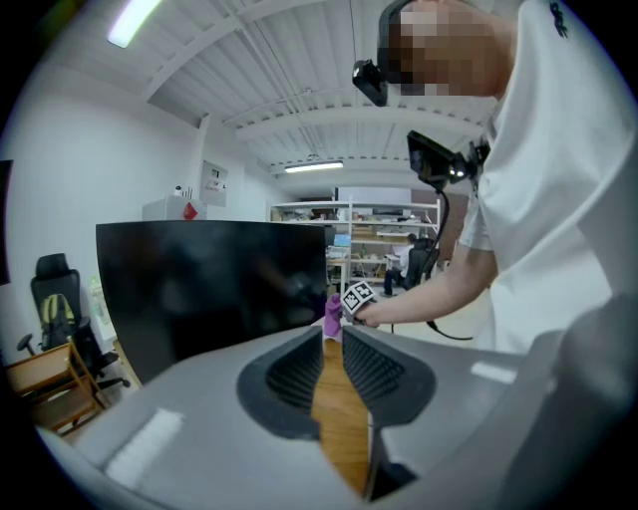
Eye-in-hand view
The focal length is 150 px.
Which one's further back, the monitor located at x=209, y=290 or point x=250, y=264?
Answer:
Point x=250, y=264
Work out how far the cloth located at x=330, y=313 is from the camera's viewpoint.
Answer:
About 0.56 meters
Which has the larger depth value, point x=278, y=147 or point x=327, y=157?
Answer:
Point x=327, y=157
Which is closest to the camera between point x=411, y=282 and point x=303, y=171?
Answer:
Point x=411, y=282
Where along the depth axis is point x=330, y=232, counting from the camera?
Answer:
About 2.69 meters
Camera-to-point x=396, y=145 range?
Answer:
About 2.20 meters
